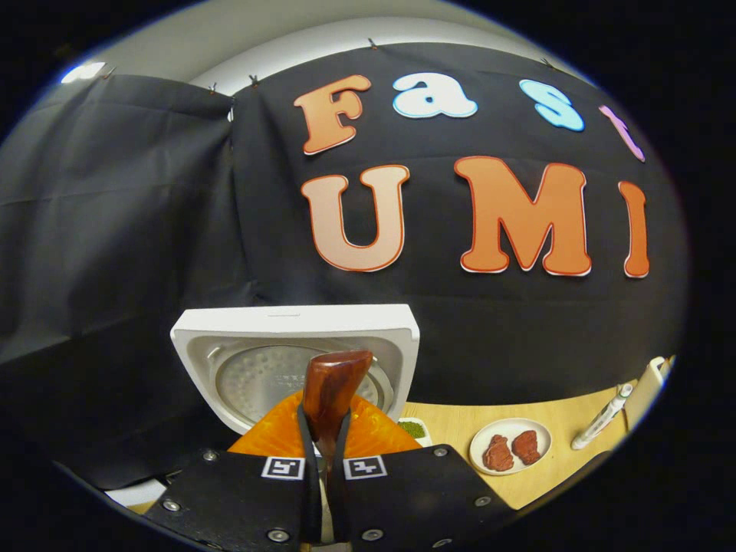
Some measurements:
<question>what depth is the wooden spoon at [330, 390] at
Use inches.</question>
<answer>That's 3.8 inches.</answer>
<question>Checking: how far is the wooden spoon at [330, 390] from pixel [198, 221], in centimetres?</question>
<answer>About 77.7 centimetres.</answer>
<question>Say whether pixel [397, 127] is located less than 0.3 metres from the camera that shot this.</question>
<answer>No.</answer>
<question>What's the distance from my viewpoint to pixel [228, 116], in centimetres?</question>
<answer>Its depth is about 71.7 centimetres.</answer>
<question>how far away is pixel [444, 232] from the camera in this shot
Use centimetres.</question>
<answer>The camera is 57.9 centimetres from pixel [444, 232].</answer>
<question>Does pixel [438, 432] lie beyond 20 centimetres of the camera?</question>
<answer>Yes.</answer>
